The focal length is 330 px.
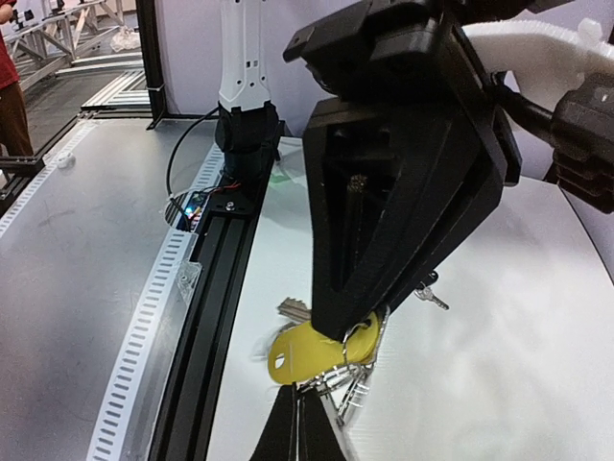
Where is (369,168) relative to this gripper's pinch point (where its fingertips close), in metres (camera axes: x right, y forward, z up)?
(0.024, 0.018, 0.074)

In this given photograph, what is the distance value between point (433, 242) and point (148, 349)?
0.35 metres

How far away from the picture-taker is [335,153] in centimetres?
11.5

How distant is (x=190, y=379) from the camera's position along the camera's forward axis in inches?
12.49

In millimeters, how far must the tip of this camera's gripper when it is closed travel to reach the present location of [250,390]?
256

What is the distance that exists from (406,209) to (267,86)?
1.257 feet

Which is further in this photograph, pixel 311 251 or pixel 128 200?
pixel 128 200

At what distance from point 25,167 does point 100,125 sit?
218 mm

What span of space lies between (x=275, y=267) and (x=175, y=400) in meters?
0.21

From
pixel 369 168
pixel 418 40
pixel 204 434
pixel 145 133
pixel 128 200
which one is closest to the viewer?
pixel 418 40

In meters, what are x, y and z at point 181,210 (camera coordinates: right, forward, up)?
(-0.183, 0.493, 0.032)

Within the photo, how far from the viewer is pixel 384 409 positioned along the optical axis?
12.14 inches

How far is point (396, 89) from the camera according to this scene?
0.274 ft

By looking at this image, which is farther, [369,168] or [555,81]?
[369,168]

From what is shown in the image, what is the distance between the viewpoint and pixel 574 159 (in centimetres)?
6.5

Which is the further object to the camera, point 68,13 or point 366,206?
point 68,13

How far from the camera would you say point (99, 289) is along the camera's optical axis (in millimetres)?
380

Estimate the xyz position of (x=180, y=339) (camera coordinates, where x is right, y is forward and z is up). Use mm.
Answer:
(-137, 350, -125)

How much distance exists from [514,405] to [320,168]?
0.40 metres

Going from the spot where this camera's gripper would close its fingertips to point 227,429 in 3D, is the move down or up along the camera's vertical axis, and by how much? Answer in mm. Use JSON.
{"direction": "down", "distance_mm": 147}

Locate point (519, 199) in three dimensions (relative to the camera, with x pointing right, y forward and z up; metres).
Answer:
(0.471, 0.592, 0.069)

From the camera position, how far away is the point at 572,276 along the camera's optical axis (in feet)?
1.48

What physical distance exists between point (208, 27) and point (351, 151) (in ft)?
2.01

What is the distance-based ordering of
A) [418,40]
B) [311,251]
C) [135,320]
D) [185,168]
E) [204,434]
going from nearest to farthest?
[418,40], [204,434], [135,320], [311,251], [185,168]

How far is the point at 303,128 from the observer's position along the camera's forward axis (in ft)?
2.35

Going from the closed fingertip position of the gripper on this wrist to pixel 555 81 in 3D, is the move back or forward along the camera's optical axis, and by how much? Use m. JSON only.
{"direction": "back", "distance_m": 0.024}

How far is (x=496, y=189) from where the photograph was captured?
0.10m
